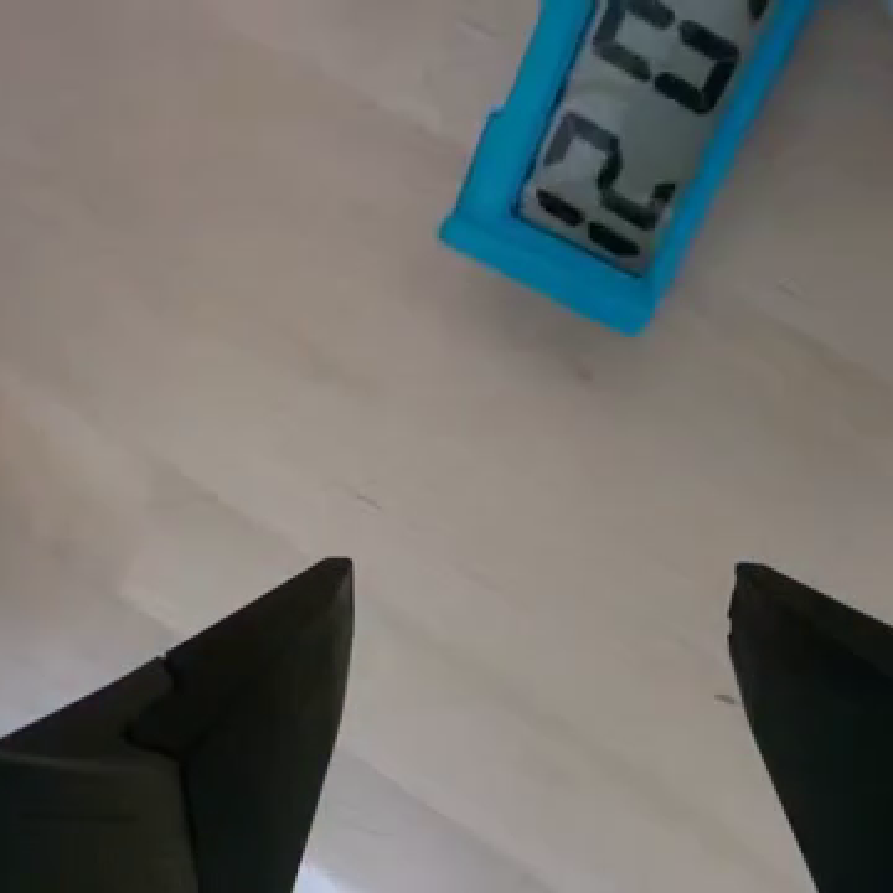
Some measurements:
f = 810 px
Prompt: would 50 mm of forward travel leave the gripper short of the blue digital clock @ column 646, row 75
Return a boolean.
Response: False

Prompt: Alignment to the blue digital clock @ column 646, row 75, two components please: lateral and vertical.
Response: Relative to where the gripper currently aims, the blue digital clock @ column 646, row 75 lies 15 mm to the right and 67 mm up.

